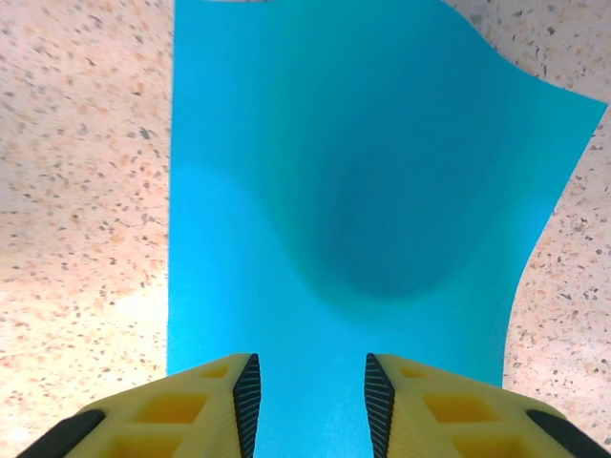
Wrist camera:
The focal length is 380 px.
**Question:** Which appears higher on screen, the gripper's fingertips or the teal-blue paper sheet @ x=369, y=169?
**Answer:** In the image, the teal-blue paper sheet @ x=369, y=169 appears higher than the gripper's fingertips.

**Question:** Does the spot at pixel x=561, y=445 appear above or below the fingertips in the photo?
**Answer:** The spot at pixel x=561, y=445 appears below the fingertips in the photo.

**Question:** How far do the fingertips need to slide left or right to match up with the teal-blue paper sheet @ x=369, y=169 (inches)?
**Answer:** About 1.0 in right.

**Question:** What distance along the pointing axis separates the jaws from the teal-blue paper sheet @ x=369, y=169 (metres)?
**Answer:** 0.082 m ahead.

